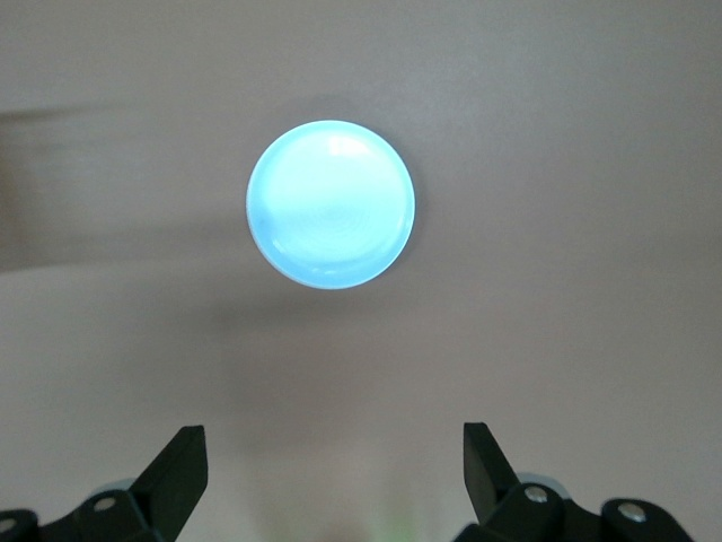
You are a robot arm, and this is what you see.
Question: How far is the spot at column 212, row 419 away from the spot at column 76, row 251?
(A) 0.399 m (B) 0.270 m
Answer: (B) 0.270 m

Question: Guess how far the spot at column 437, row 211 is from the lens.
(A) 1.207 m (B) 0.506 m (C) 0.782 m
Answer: (B) 0.506 m

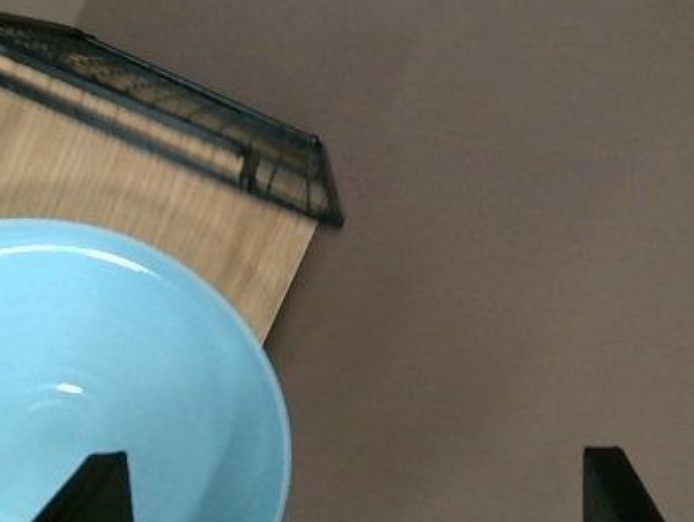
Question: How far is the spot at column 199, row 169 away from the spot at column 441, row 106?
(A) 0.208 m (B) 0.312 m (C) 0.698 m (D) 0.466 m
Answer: (A) 0.208 m

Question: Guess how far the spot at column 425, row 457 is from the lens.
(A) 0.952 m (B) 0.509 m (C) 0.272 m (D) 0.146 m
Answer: (B) 0.509 m

